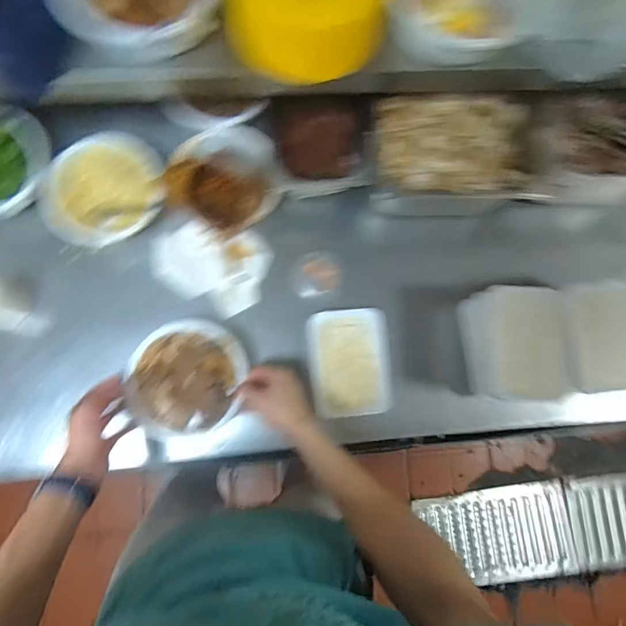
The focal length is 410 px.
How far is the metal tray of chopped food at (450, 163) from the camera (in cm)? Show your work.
Edge pixels: (374, 154), (552, 154)
Actual span ≈ 28.0 cm
Span in pixels = 552 - 374 = 178 px
Depth = focal length · actual span / span in pixels = 410 · 28.0 / 178 = 64.5 cm
